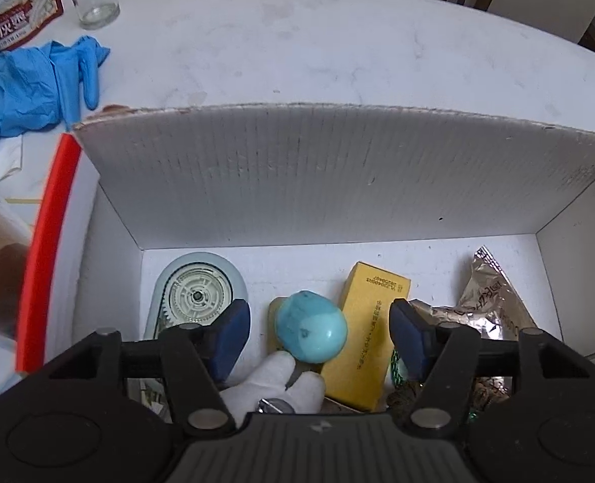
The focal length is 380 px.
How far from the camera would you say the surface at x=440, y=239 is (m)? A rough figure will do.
0.24 meters, roughly.
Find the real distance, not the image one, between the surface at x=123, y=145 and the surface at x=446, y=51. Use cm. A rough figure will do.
Estimated: 33 centimeters.
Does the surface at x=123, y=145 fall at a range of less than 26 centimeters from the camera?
Yep.
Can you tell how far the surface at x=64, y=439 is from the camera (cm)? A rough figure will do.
5 centimeters, roughly.
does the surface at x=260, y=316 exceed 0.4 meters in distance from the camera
Nope.
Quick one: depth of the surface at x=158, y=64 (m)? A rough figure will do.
About 0.29 meters.
